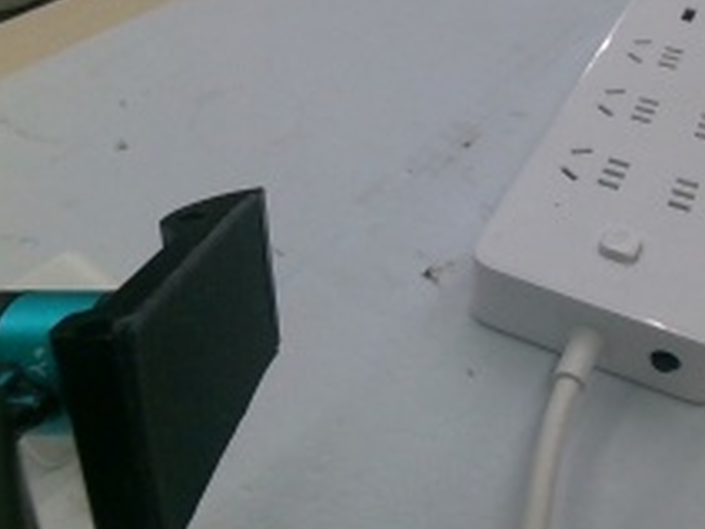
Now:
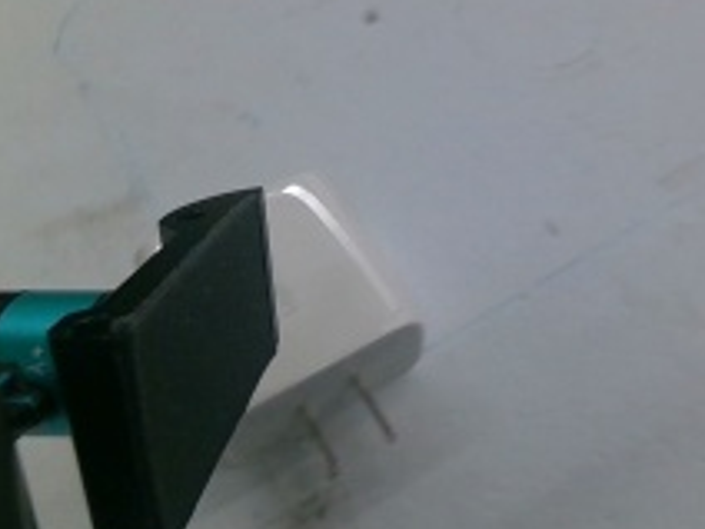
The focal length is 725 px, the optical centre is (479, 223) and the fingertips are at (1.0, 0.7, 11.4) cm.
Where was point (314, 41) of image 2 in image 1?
[76, 174]
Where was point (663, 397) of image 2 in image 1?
[372, 338]
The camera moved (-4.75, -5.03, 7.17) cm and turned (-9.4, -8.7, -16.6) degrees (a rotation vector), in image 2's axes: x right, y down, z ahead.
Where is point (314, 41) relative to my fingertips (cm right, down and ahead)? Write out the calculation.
Same point in image 1: (76, 174)
Lens distortion: small
Corrected for the turn = (76, 174) rotated by (9.4, 8.7, 16.6) degrees = (243, -35)
Disparity in y = -35 - 41 = -76 px
Pixels from centre = -35 - 223 = -258 px
Depth = (focal length * move down - pixels from centre * move ahead) / disparity = (725 * (-5.03) - (-258) * 7.17) / (-76) = (-3646.75 - (-1849.86)) / (-76) = -1796.89 / (-76) = 23.6 cm
Right of the camera = (x - centre x) * depth / focal length = (314 - 479) * 23.6 / 725 = -5.4 cm
Down from the camera = (y - centre y) * depth / focal length = (41 - 223) * 23.6 / 725 = -5.9 cm
Offset = (right, down, depth) - fingertips = (-5.4, -5.9, 23.6) - (1.0, 0.7, 11.4) = (-6.4, -6.6, 12.2) cm
If I closed now, would that point be between the fingertips? no
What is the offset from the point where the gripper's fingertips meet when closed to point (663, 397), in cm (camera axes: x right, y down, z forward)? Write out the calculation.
Same point in image 1: (372, 338)
Lens distortion: small
Corrected for the turn = (372, 338) rotated by (9.4, 8.7, 16.6) degrees = (471, 200)
Disparity in y = 200 - 397 = -197 px
Pixels from centre = 200 - 223 = -23 px
Depth = (focal length * move down - pixels from centre * move ahead) / disparity = (725 * (-5.03) - (-23) * 7.17) / (-197) = (-3646.75 - (-164.91)) / (-197) = -3481.84 / (-197) = 17.7 cm
Right of the camera = (x - centre x) * depth / focal length = (663 - 479) * 17.7 / 725 = 4.5 cm
Down from the camera = (y - centre y) * depth / focal length = (397 - 223) * 17.7 / 725 = 4.2 cm
Offset = (right, down, depth) - fingertips = (4.5, 4.2, 17.7) - (1.0, 0.7, 11.4) = (3.5, 3.5, 6.3) cm
If I closed now, would that point be between the fingertips? no
